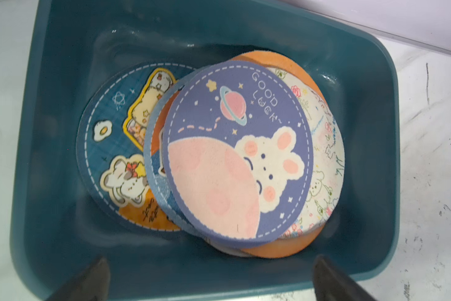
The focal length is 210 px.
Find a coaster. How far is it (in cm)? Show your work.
Pixel: (238, 146)
Edges: (211, 66), (266, 242)
Size in the image = √((266 - 211)² + (242 - 66)²) = 184 px
Real size ≈ 17.7 cm
Distance from the camera = focal length · real size / size in the image = 210 · 17.7 / 184 = 20.2 cm
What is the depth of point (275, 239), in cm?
21.7
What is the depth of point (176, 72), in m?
0.23
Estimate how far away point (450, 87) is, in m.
0.38
